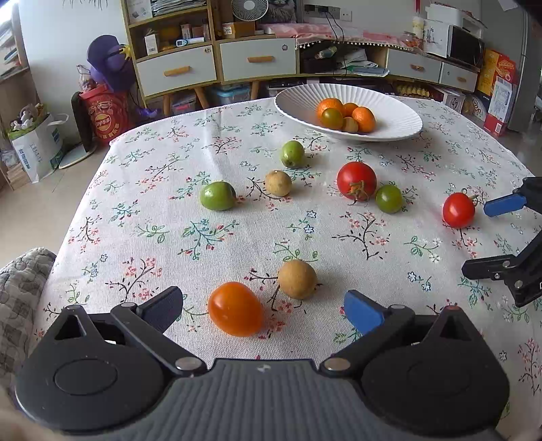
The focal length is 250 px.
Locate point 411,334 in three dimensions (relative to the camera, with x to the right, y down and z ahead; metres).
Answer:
(0.057, 0.040, 0.080)

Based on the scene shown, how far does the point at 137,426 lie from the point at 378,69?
152.2cm

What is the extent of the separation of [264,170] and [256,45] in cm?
101.1

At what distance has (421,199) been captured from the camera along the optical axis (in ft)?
0.753

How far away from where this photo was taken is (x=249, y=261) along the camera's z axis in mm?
195

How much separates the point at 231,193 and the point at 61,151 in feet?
4.943

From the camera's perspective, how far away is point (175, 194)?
0.258m

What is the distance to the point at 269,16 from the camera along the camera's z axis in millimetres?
983

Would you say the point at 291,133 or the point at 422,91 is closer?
the point at 291,133

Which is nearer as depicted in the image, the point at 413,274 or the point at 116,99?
the point at 413,274

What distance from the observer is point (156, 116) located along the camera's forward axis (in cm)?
112.7

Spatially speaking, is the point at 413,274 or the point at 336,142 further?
the point at 336,142

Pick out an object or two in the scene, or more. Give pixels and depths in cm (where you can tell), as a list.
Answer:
- orange tomato (235,309): 14.3 cm
- white ribbed bowl (298,98): 34.4 cm
- floral tablecloth (169,237): 21.4 cm
- quilted cushion (20,282)
- tan round fruit (297,279): 15.8 cm
- big red tomato (356,180): 21.2 cm

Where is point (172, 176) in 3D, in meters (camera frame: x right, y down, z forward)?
(-0.107, -0.065, 0.280)

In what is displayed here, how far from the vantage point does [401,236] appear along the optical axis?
200mm

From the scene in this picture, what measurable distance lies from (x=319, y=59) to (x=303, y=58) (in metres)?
0.082

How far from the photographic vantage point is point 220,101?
1161mm

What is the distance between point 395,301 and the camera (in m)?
0.160
